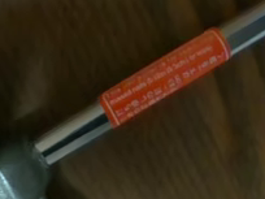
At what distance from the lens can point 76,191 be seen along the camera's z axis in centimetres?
13.1

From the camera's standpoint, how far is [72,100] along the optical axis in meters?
0.121

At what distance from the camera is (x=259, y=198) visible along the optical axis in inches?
5.85

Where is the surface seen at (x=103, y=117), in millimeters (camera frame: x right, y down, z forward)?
(-8, 5, 113)

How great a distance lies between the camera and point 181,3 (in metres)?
0.120

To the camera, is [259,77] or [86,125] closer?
[86,125]

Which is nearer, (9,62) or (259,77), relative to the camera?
(9,62)

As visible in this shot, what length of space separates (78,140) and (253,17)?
0.182ft

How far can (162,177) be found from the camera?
0.450ft

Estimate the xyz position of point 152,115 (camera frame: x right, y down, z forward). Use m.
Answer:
(0.005, 0.005, 0.129)

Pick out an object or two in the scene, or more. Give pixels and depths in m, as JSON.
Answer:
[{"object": "hammer", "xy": [51, 151], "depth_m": 0.111}]

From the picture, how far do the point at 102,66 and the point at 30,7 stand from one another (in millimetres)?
26

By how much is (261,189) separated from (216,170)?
18 mm

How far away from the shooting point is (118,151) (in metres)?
0.130

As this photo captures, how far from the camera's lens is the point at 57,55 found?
116 mm

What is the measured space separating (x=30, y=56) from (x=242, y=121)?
2.65 inches

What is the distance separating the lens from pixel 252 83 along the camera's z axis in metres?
0.134
